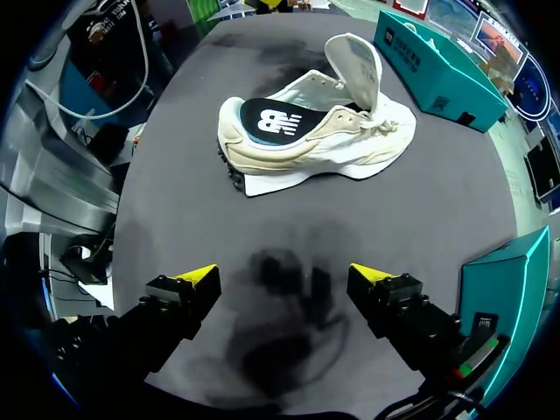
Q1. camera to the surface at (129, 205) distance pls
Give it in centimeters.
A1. 26.0 centimetres.

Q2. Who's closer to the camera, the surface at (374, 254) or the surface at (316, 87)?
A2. The surface at (316, 87).

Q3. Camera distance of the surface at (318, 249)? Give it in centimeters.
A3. 22.1 centimetres.

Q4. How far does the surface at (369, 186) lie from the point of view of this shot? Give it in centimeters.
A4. 24.2 centimetres.

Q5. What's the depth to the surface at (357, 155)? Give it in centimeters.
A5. 20.2 centimetres.

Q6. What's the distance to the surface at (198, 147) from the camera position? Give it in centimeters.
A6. 28.2 centimetres.

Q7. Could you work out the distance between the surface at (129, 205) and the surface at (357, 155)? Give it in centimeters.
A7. 38.7 centimetres.

